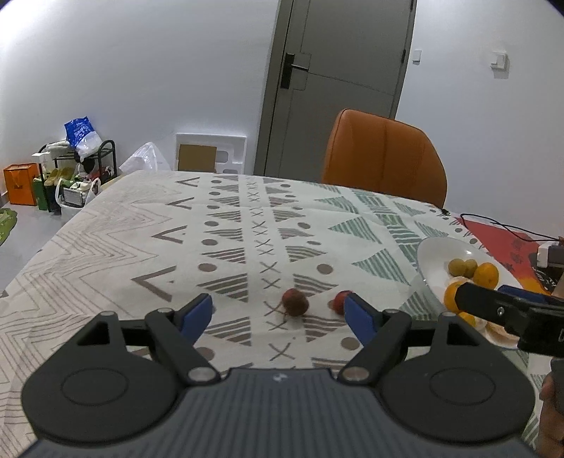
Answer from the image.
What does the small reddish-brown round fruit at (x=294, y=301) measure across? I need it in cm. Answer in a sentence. From the image, the width of the small reddish-brown round fruit at (x=294, y=301) is estimated at 2.2 cm.
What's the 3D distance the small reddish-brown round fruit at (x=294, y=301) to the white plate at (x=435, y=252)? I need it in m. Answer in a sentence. In the real scene, the small reddish-brown round fruit at (x=294, y=301) and the white plate at (x=435, y=252) are separated by 0.227 m, point to point.
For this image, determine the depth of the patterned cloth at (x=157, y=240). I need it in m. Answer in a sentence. Measured from the camera, the patterned cloth at (x=157, y=240) is 0.288 m away.
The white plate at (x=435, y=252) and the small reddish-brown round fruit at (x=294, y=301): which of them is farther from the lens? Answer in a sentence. In this photo, of the white plate at (x=435, y=252) and the small reddish-brown round fruit at (x=294, y=301), the more distant one is the white plate.
